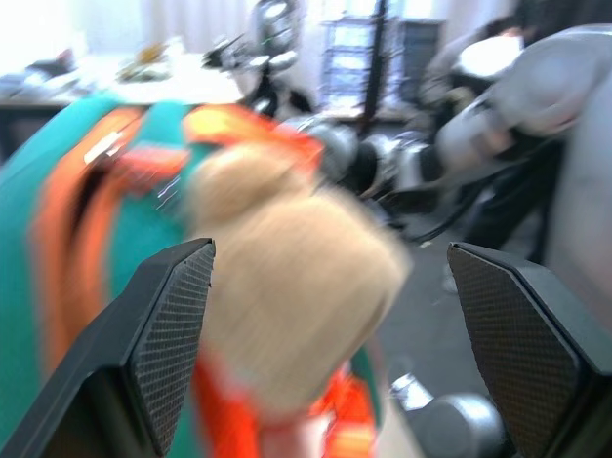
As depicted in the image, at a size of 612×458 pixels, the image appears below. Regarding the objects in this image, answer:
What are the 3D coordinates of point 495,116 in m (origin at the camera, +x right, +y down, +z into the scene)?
(0.170, -0.102, 0.344)

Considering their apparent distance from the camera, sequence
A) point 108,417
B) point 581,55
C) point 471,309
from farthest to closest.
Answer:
point 581,55, point 471,309, point 108,417

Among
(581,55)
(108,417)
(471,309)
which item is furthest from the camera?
(581,55)

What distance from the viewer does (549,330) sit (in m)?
0.066

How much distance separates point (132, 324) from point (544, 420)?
0.072m

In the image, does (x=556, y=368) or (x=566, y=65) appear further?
(x=566, y=65)

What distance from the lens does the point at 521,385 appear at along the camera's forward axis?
7.2 centimetres

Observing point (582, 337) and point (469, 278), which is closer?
point (582, 337)

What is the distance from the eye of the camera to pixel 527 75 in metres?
0.308

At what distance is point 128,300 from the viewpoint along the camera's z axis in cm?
6.8

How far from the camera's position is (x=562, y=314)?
6.6cm

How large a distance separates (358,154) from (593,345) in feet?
1.188

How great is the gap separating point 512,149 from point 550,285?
0.324 meters

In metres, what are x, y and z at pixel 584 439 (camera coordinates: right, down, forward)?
(0.044, 0.034, 0.061)

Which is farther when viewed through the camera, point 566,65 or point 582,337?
point 566,65

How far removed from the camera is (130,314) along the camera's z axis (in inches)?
2.53

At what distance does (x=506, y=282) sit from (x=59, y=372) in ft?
0.267

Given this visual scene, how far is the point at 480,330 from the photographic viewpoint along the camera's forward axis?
0.294ft

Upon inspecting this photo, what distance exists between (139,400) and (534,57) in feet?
1.177

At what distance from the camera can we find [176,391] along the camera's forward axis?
2.92 inches

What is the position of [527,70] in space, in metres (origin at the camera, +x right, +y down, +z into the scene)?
(0.179, -0.128, 0.308)

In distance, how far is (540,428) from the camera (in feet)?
0.219

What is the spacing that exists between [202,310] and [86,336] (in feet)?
0.113
